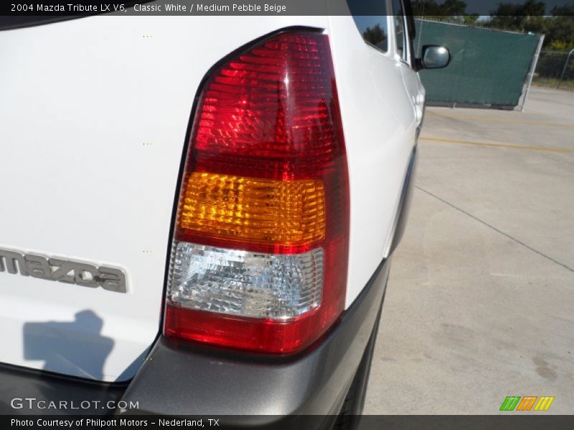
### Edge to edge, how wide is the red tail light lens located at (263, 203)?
205 mm

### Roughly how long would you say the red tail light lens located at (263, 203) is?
389 mm

